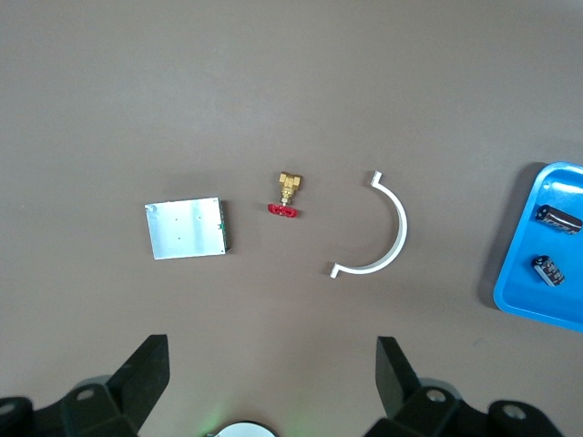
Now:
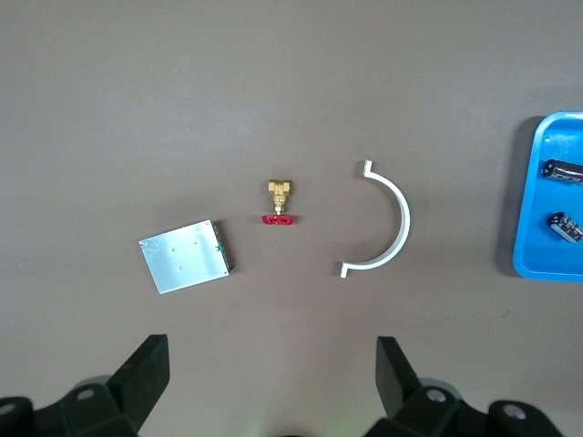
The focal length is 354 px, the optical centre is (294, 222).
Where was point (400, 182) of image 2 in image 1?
[404, 198]
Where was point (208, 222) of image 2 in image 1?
[215, 200]
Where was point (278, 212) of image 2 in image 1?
[284, 203]
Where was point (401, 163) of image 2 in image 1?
[408, 180]
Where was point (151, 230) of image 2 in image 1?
[159, 197]
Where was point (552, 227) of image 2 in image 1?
[535, 268]
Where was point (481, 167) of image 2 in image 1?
[481, 200]
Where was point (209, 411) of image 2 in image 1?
[178, 383]
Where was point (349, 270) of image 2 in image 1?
[339, 272]
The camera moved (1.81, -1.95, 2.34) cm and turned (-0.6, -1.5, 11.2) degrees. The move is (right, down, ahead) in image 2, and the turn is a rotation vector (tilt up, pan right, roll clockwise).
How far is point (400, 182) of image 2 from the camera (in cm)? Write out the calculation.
In image 1: (404, 198)
Lens distortion: small
With the camera's turn undone = (404, 198) rotated by (0.6, 1.5, -11.2) degrees = (407, 172)
Shift in y = 172 − 182 = -10 px
Pixels from centre = 172 − 222 = -50 px
Depth = (focal length × move down − pixels from centre × move ahead) ÷ shift = (354 × (-1.95) − (-50) × 2.34) ÷ (-10) = (-690.3 − (-117)) ÷ (-10) = -573.3 ÷ (-10) = 57.3 cm
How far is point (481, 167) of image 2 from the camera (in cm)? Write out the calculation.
In image 1: (481, 200)
Lens distortion: small
With the camera's turn undone = (481, 200) rotated by (0.6, 1.5, -11.2) degrees = (485, 159)
Shift in y = 159 − 167 = -8 px, too small to triangulate
Estimated depth ≈ 57.1 cm
